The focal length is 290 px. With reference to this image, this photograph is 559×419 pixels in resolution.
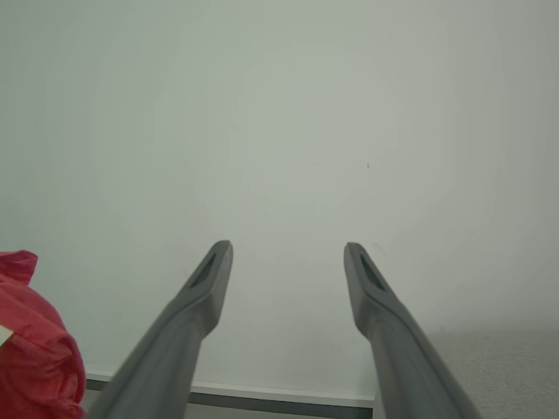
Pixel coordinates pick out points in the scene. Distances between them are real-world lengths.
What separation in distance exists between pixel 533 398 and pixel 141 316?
774 millimetres

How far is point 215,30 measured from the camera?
55.1 cm

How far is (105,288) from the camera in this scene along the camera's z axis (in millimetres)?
724

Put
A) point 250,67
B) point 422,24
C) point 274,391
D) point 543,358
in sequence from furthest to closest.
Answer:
point 274,391 > point 250,67 > point 422,24 > point 543,358

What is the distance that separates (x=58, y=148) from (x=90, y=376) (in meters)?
0.619

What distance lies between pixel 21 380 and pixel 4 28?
81.0 centimetres

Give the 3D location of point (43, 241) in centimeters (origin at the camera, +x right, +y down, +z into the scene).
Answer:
(-61.1, 8.4, 73.9)

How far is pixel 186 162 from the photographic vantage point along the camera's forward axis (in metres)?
0.611

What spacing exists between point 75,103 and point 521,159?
89.2 centimetres

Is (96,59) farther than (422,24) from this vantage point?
Yes

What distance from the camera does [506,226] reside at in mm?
494

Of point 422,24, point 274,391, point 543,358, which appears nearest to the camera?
point 543,358

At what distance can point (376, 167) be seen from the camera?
0.528 meters

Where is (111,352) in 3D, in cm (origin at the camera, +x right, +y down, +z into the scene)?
(-46.8, 39.8, 76.7)

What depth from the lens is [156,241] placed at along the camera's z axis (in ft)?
2.179

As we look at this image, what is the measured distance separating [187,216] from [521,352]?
0.621 m

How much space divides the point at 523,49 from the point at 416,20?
0.583 ft

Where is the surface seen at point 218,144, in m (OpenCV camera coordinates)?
(-0.124, -0.131, 0.589)

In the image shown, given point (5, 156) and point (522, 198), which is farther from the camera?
point (5, 156)

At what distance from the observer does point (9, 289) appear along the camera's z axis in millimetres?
224

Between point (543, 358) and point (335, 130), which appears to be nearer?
point (543, 358)

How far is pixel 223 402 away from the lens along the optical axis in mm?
710

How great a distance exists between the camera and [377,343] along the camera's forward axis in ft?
0.241
